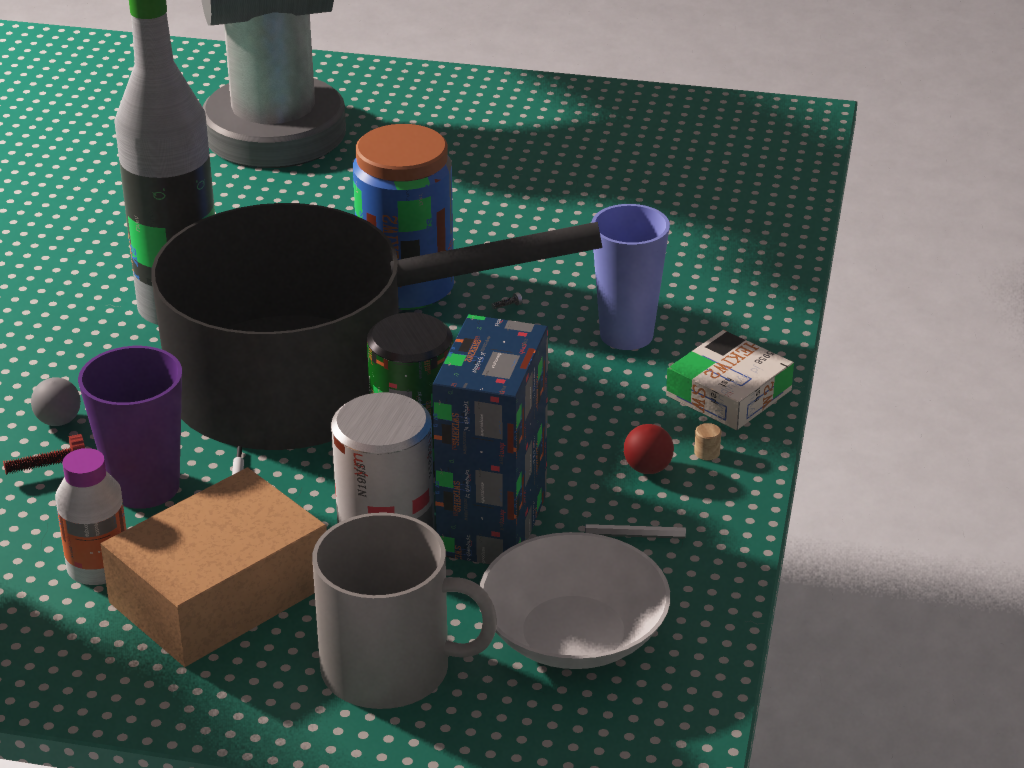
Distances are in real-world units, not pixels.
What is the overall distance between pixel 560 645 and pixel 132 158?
57.2 centimetres

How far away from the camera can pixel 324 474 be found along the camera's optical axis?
67.22 inches

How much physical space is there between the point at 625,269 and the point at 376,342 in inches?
10.13

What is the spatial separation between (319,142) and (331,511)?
55.6cm

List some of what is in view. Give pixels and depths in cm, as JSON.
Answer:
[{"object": "cylinder", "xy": [707, 441], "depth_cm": 171.0}]

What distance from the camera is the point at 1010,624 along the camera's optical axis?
275.5cm

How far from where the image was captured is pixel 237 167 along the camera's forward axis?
2.109 metres

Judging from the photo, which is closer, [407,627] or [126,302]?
[407,627]

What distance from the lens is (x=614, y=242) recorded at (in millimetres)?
1779

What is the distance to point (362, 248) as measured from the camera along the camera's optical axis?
181.8cm

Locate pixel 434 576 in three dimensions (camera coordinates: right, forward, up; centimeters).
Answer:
(-5.2, 145.0, -13.0)

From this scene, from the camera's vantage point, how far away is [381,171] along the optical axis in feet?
5.972

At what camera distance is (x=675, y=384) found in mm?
1779

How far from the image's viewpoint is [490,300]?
1.913 meters

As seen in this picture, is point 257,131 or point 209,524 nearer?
point 209,524

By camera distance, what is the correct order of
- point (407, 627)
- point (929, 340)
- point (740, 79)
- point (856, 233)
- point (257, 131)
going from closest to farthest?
point (407, 627) < point (257, 131) < point (929, 340) < point (856, 233) < point (740, 79)

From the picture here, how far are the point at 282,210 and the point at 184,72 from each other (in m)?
0.505

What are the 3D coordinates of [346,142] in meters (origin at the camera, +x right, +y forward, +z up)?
(-0.166, 2.149, 0.242)
